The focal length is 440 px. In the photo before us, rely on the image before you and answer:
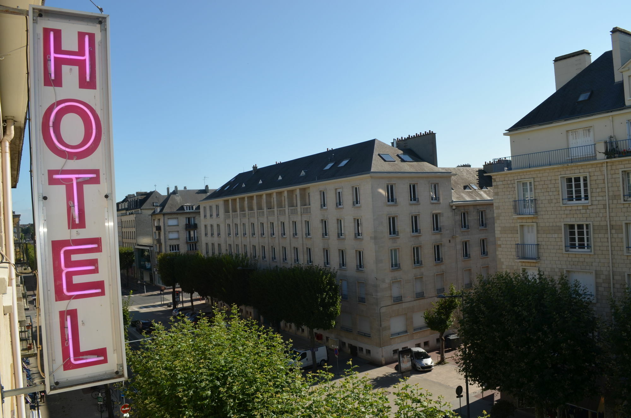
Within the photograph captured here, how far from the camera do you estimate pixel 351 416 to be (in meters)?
10.8

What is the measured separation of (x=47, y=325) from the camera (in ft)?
17.4

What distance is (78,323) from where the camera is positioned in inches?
216

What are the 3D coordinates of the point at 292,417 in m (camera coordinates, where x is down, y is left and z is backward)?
(5.29, 0.58, -11.16)

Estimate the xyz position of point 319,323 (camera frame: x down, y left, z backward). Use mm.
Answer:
(8779, -327, -33781)

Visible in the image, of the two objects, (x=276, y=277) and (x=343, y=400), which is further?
(x=276, y=277)

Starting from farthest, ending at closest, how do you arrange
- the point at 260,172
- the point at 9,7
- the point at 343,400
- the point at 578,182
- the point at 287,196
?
the point at 260,172 > the point at 287,196 > the point at 578,182 > the point at 343,400 > the point at 9,7

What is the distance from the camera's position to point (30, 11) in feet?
16.7

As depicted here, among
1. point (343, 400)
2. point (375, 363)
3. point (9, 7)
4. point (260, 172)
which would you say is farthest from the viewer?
point (260, 172)

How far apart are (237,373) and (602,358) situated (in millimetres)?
15199

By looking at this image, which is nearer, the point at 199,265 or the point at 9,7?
the point at 9,7

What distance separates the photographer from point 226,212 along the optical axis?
58.1 meters

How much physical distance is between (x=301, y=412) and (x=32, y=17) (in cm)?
1027

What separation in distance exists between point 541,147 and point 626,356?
1175 cm

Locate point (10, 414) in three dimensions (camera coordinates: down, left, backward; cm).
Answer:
(370, 548, -792)

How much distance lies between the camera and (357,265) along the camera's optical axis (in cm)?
3588

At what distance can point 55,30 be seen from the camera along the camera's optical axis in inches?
212

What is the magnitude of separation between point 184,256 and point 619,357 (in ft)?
162

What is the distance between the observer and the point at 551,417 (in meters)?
21.5

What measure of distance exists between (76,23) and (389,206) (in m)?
31.3

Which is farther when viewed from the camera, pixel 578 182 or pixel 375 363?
pixel 375 363

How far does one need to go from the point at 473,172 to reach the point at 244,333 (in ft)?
127

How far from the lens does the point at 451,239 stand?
39.1m
